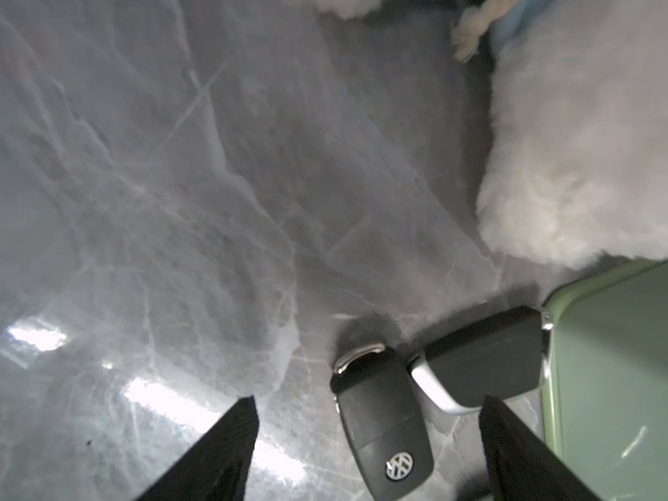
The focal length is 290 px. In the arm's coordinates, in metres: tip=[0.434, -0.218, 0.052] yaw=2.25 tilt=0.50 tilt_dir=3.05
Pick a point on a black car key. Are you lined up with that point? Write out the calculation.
Black car key: at (378, 406)
Going straight down, the gripper lands at: (356, 378)
Offset right in the picture: about 0.008 m
Offset up in the picture: about -0.012 m
Picture right, in the arm's axes = (cos(yaw), sin(yaw)) = (cos(2.25), sin(2.25)) = (-0.628, 0.778)
Picture up, in the arm's axes = (-sin(yaw), cos(yaw)) = (-0.778, -0.628)
Move = offset right * picture right + offset up * picture up = 0.008 * (-0.628, 0.778) + (-0.012) * (-0.778, -0.628) = (0.004, 0.014) m
Target = tip + move = (0.434, -0.218) + (0.004, 0.014) = (0.438, -0.204) m
Length of the move = sqrt(0.004^2 + 0.014^2) = 0.015 m
Lined up (within 0.02 m)? 0.015 < 0.02, so yes
